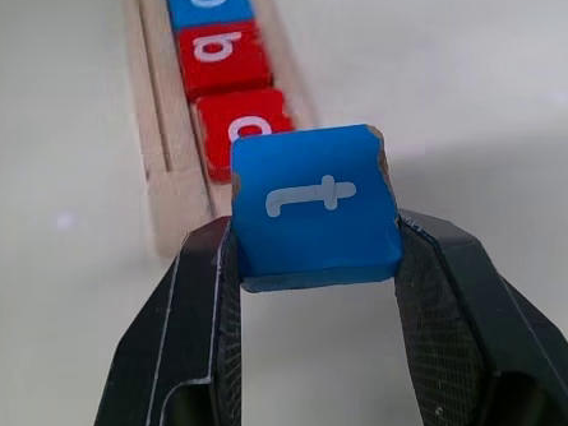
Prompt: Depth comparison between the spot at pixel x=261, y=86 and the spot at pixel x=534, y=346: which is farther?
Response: The spot at pixel x=261, y=86.

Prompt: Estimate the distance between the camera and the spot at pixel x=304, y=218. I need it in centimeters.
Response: 9.8 centimetres.

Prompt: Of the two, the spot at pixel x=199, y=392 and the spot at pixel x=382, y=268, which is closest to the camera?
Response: The spot at pixel x=199, y=392.

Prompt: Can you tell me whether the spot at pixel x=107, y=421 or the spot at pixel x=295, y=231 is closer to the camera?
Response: The spot at pixel x=107, y=421.

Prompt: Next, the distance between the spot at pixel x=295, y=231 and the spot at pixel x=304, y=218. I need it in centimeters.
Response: 0.3 centimetres.

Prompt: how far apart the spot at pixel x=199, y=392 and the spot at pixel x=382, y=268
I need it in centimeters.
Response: 4.5 centimetres.

